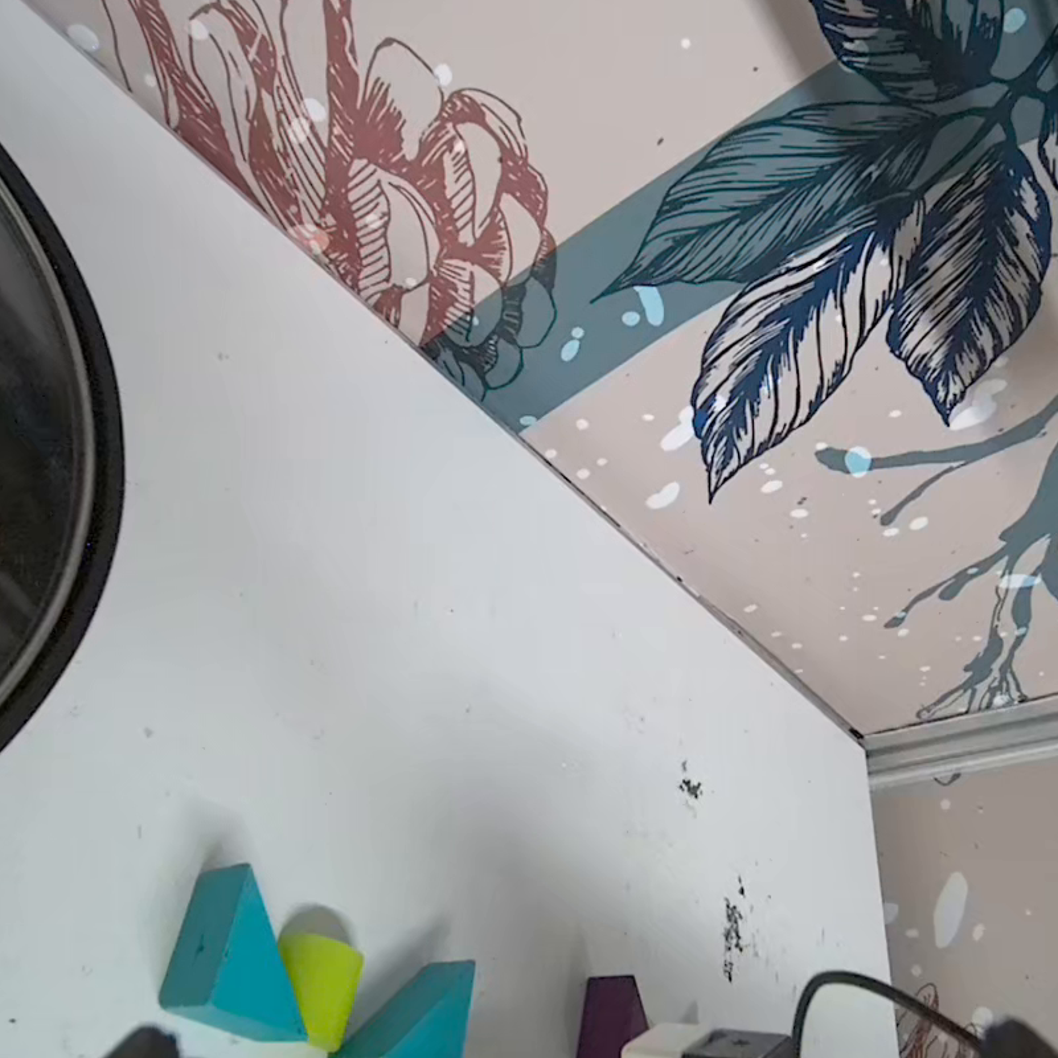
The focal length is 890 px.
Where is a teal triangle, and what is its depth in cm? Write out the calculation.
Location: (230, 991)
Edges: (160, 988), (277, 949)
Apparent span = sqrt((277 - 160)**2 + (988 - 949)**2) = 123 px
True span ~ 3.7 cm
Depth = focal length * true span / apparent span = 890 * 3.7 / 123 = 26.8 cm
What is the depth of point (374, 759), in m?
0.385
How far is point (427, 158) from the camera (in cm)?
43.5
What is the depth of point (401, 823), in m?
0.387
